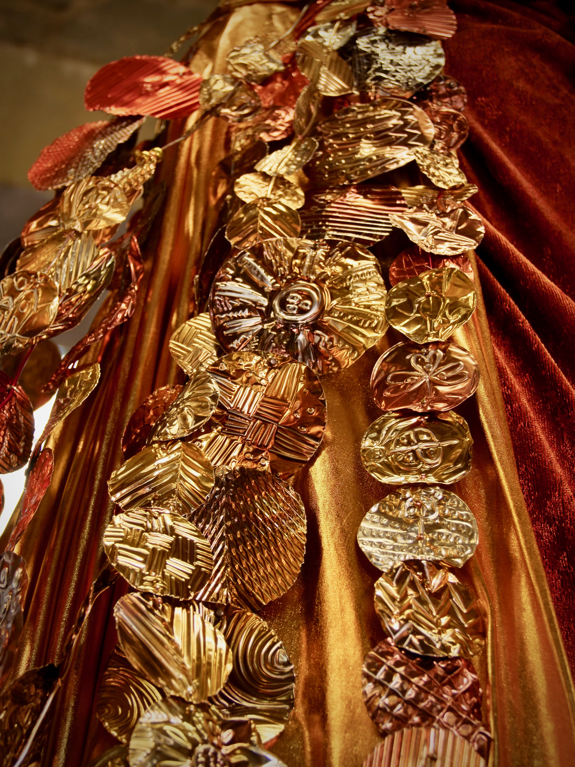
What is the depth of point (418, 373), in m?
1.12
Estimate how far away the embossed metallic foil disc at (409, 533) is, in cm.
103.9
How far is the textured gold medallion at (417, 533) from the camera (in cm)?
103.9
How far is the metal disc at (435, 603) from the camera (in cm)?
100.0
